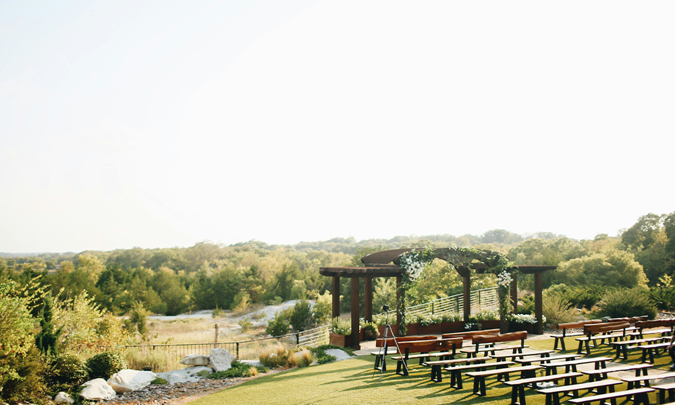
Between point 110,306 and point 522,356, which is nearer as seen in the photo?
point 522,356

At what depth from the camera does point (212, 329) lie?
28.5m

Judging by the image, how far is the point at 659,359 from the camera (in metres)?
7.98

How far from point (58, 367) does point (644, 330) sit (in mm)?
13305

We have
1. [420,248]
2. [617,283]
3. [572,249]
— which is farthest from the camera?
[572,249]

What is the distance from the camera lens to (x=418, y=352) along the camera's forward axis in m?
7.67

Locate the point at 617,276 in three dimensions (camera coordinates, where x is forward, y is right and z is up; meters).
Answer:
(23.11, 16.13, -4.25)

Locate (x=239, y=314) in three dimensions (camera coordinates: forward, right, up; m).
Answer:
(35.81, -8.69, -9.96)

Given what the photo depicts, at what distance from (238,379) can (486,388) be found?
17.6 ft

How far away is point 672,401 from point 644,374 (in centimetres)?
101

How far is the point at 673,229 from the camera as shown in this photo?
92.3 feet

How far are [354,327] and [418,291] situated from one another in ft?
57.0

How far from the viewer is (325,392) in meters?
6.69

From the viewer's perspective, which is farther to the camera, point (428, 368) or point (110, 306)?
point (110, 306)

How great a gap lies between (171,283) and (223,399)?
35.7 m

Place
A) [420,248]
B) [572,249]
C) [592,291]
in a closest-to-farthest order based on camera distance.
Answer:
[420,248], [592,291], [572,249]

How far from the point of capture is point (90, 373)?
8.79m

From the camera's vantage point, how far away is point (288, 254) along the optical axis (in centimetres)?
7588

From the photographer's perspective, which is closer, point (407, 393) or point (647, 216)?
point (407, 393)

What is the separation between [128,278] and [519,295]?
32.6 meters

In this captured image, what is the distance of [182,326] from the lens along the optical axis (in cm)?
2881

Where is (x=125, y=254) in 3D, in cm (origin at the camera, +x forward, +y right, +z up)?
(7888, -4167, -1027)

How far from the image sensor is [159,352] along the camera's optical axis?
1083cm
